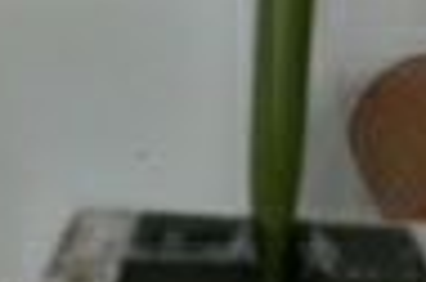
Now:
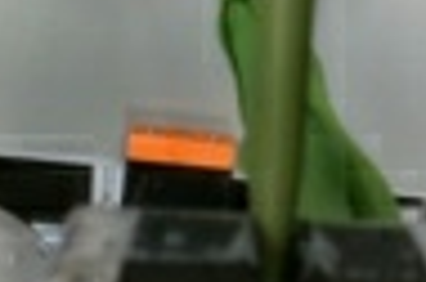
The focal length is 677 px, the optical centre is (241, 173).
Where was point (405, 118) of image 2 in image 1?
out of view
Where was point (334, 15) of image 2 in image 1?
out of view
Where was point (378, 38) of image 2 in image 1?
out of view
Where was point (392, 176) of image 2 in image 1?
out of view
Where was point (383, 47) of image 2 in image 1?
out of view
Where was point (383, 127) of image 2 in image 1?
out of view
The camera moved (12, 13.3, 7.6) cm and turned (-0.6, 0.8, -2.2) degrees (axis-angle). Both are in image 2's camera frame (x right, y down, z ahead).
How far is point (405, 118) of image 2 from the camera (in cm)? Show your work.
Match in image 1: out of view, so can't triangulate
Estimated depth ≈ 36.9 cm
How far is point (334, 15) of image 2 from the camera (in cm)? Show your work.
Match in image 1: out of view, so can't triangulate
Estimated depth ≈ 34.7 cm
